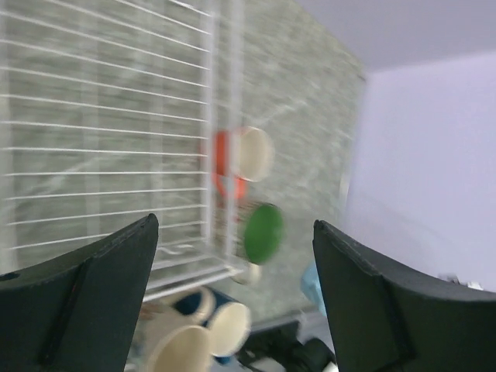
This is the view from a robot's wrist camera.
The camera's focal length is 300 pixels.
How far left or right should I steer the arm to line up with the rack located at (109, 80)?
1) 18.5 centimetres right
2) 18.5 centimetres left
2
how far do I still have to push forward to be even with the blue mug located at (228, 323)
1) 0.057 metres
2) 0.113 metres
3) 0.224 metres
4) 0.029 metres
1
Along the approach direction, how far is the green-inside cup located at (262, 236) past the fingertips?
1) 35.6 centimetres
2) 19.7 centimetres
2
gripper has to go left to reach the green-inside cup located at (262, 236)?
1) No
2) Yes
1
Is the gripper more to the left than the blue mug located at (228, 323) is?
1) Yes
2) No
2
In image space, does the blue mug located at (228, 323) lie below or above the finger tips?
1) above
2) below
2
